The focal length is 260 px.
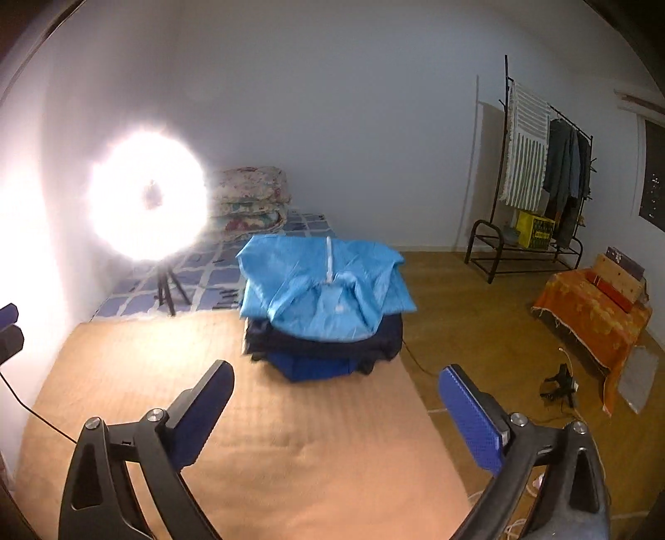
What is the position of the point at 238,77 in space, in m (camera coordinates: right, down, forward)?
(-0.572, -1.288, 1.112)

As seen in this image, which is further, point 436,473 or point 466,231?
point 466,231

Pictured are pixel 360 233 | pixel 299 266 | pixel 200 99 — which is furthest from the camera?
pixel 360 233

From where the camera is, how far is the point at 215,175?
1.091 m

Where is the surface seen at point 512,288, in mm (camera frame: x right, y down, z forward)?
(1290, 17, 1506)

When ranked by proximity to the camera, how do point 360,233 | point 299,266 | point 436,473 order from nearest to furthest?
1. point 436,473
2. point 299,266
3. point 360,233

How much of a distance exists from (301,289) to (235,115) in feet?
4.657

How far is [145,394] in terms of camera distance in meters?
0.403

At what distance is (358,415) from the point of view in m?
0.423

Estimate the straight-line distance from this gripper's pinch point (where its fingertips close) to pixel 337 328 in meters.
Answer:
0.269

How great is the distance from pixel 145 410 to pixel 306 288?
0.419 meters

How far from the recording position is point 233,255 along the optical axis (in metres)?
1.026

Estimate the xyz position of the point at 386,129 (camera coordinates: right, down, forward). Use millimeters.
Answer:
(370, -1048, 1460)

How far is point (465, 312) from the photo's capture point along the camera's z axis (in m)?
1.267

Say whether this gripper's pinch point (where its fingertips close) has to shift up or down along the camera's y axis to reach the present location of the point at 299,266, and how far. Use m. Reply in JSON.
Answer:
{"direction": "up", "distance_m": 0.077}

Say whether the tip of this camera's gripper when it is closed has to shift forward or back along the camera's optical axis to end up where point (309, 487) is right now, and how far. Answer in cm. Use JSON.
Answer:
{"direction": "forward", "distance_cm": 17.2}

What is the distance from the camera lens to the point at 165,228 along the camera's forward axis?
0.569 m

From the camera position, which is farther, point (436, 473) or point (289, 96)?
point (289, 96)

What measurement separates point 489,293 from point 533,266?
3.192 ft

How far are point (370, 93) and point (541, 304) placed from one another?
1.704m

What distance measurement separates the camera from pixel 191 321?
625 millimetres

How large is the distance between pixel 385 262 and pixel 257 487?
474mm

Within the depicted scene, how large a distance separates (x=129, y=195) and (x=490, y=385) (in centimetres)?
137.8

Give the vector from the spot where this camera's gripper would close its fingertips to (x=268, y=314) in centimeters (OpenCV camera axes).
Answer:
(-10.5, 0.9, 28.8)

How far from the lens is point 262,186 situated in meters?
1.051

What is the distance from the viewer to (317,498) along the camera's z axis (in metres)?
0.285

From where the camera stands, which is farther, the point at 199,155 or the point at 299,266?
the point at 199,155
